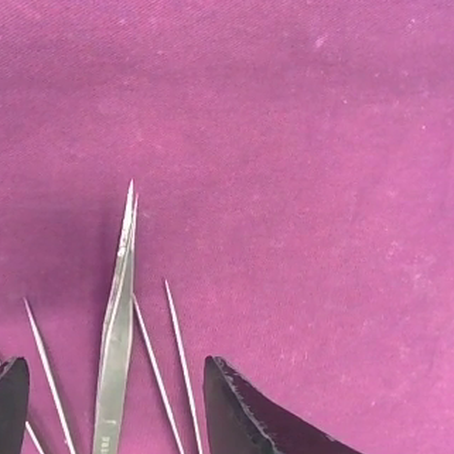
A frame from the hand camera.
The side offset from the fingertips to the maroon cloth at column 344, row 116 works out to 0.074 meters right.
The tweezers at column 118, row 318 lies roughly 0.049 meters from the fingertips.
